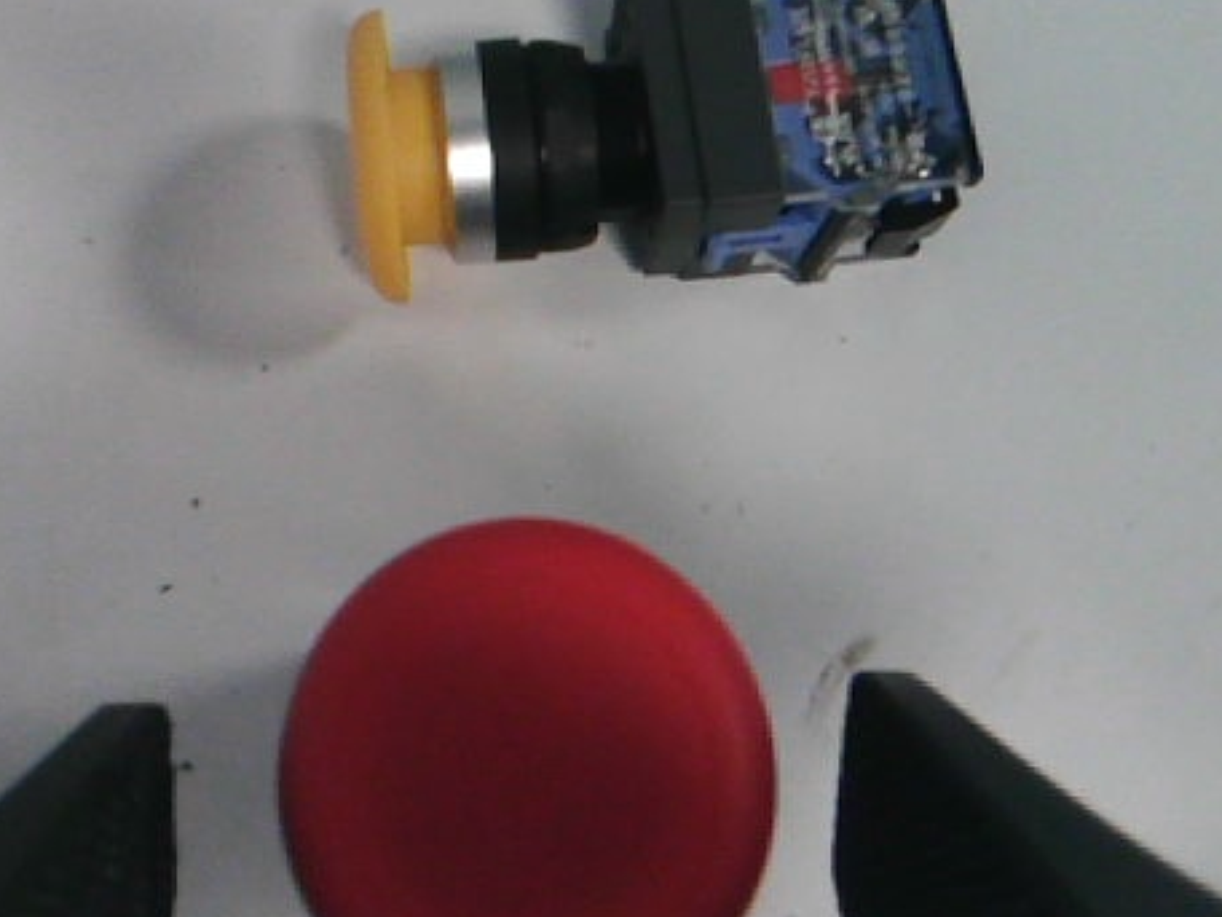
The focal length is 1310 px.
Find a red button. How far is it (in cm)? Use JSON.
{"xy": [526, 762], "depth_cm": 9.7}
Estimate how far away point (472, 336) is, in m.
0.191
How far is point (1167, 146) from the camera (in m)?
0.191
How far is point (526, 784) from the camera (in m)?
0.096
